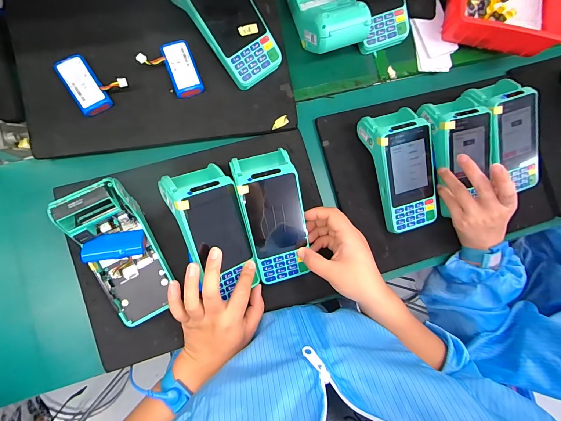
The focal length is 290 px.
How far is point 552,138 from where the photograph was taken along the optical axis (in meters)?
0.514

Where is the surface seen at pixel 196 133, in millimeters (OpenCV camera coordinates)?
(-122, -110, 417)

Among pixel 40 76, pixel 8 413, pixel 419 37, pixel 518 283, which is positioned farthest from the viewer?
pixel 8 413

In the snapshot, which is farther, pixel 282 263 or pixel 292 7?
pixel 292 7

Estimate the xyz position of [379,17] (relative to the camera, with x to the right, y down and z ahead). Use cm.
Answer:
(14.3, -28.0, 42.9)

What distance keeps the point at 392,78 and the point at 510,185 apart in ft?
0.766

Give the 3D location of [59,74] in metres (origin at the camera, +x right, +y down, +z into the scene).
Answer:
(-0.272, -0.167, 0.353)

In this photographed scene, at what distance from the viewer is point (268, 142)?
0.421 meters

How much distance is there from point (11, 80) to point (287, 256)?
1.344 feet

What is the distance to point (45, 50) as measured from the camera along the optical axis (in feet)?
1.185

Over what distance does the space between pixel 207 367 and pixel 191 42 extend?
423mm

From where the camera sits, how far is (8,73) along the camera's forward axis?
0.353 m

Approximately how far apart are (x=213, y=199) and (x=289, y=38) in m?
0.267

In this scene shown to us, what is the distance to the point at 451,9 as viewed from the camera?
44.9 cm

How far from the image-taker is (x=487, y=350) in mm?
445

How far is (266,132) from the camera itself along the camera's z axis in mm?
421

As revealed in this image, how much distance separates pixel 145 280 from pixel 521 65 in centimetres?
68.5

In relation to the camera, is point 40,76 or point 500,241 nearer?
point 40,76

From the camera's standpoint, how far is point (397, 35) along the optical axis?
439 millimetres

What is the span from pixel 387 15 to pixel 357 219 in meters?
0.299

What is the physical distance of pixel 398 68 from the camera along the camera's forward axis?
18.36 inches

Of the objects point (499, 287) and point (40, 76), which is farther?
point (499, 287)

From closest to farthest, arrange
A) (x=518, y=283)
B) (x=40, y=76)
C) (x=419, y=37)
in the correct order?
(x=40, y=76) < (x=518, y=283) < (x=419, y=37)
